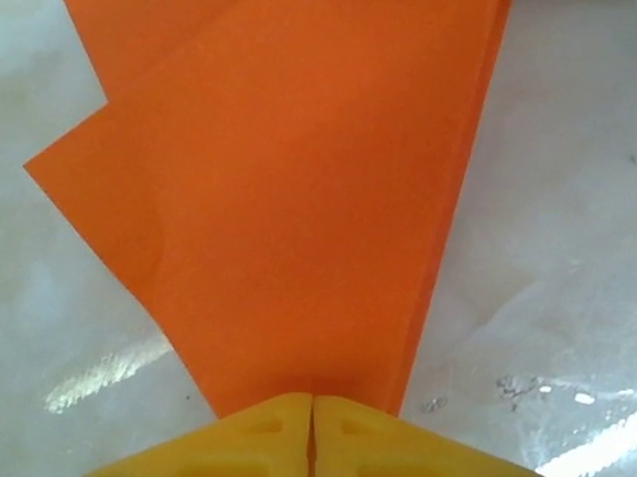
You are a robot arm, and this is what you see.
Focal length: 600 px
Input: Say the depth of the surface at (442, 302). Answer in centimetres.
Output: roughly 11.7 cm
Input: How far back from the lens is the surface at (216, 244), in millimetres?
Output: roughly 116 mm
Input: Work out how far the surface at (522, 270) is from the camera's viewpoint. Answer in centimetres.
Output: roughly 11.6 cm
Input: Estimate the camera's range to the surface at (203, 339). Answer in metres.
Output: roughly 0.116 m
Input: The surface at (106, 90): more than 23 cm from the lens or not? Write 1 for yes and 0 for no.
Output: 0
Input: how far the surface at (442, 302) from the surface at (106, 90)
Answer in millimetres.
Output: roughly 81 mm
